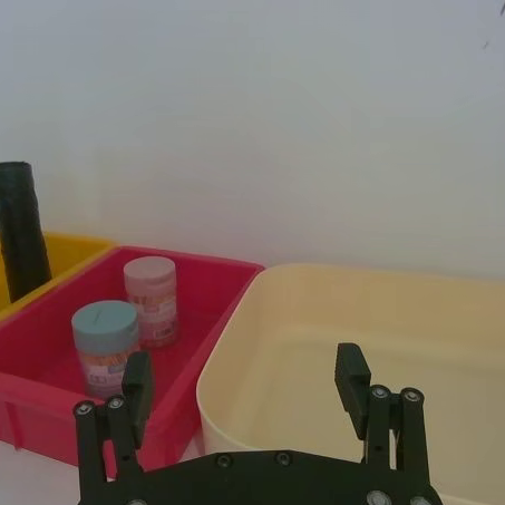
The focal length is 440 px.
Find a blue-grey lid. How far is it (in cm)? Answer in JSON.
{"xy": [105, 326], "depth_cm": 32.3}
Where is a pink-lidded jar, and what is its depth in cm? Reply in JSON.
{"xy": [149, 275], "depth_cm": 40.1}
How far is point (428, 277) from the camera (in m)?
0.409
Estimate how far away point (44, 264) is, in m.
0.475
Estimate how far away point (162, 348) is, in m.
0.430
